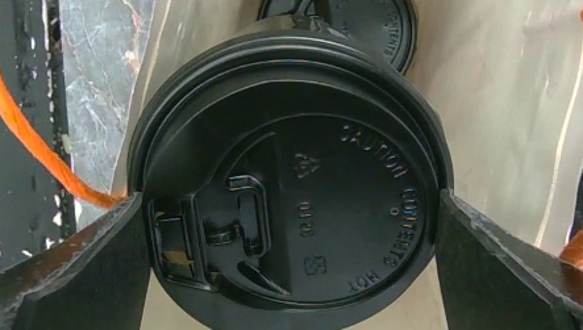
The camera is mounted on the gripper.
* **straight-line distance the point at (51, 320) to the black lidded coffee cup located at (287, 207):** 3 inches.
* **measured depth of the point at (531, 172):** 10 inches.
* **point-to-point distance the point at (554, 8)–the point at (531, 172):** 3 inches.
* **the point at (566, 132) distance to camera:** 9 inches.
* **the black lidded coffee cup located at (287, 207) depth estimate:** 6 inches.
